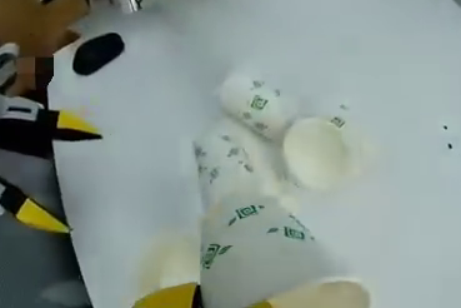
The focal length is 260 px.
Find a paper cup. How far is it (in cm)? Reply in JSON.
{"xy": [256, 104], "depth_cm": 28.9}
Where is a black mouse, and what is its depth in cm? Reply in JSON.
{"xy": [93, 54], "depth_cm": 39.8}
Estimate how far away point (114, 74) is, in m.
0.402
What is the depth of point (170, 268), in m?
0.286
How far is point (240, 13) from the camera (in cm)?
42.7
